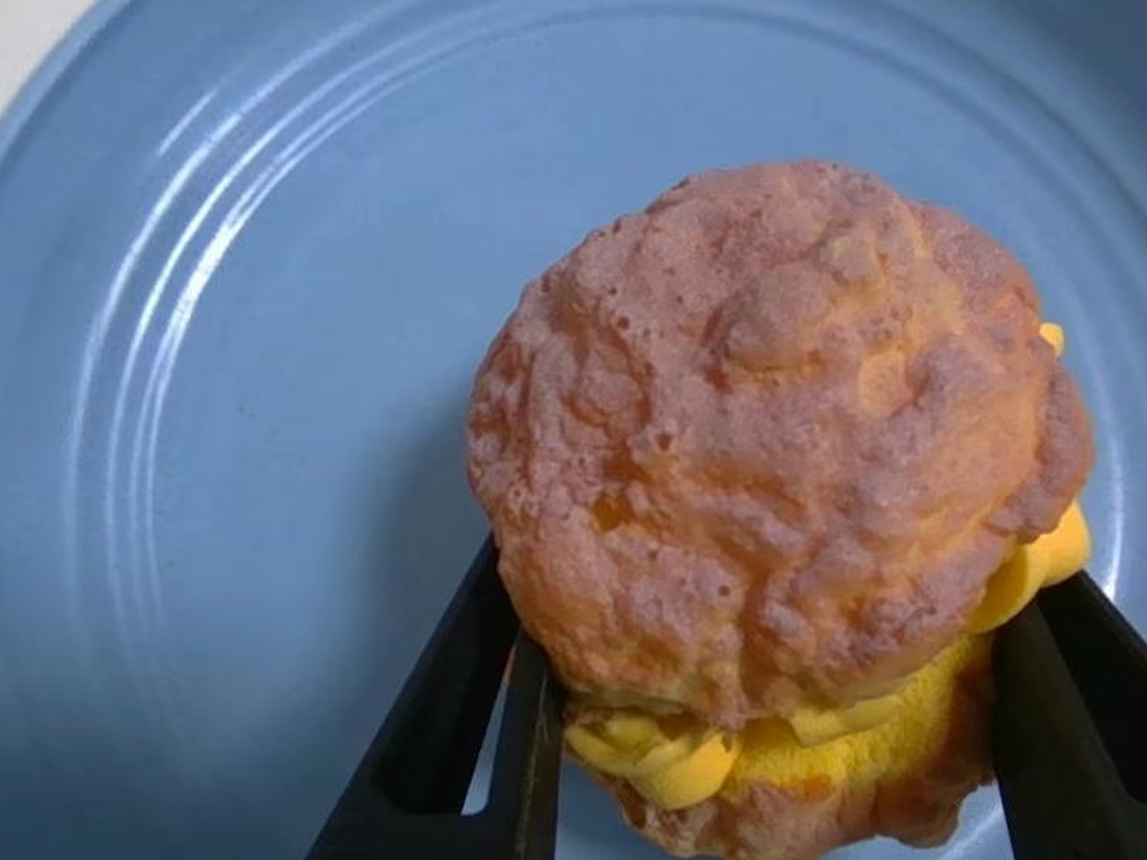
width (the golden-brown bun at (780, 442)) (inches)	2.3
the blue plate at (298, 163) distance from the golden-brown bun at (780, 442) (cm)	10.5
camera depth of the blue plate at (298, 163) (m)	0.154
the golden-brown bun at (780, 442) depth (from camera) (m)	0.091
